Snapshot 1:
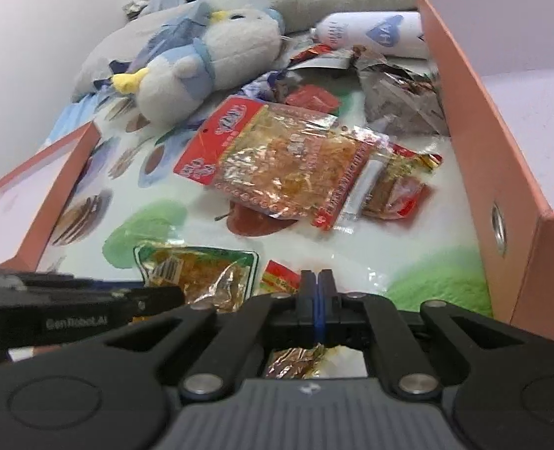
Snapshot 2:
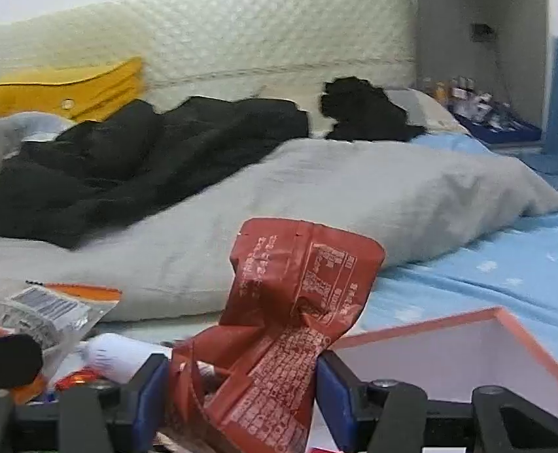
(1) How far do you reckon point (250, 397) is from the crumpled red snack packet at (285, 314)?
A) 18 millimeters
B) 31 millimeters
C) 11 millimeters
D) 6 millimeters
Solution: B
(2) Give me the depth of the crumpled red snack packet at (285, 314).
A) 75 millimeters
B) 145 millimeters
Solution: B
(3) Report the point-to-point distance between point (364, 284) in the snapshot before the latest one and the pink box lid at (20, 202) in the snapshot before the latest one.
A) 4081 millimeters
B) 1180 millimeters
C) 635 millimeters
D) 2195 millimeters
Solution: C
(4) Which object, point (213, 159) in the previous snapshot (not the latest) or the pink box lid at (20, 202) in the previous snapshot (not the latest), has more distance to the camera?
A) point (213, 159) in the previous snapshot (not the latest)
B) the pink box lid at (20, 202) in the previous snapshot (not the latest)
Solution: B
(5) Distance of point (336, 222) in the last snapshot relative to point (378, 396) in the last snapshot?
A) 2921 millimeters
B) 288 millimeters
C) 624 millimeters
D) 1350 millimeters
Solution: C
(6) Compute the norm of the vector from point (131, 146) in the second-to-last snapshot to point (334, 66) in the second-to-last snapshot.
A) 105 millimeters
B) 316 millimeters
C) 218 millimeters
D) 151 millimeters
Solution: B
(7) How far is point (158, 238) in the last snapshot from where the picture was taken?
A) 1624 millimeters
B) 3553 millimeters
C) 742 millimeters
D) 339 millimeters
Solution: C
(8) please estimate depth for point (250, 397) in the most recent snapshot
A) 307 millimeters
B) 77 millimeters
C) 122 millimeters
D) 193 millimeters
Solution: C
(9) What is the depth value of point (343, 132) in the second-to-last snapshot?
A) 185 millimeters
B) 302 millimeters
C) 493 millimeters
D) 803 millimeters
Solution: B
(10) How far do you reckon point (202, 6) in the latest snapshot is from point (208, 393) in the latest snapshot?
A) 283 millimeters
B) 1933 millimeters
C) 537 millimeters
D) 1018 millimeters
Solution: B
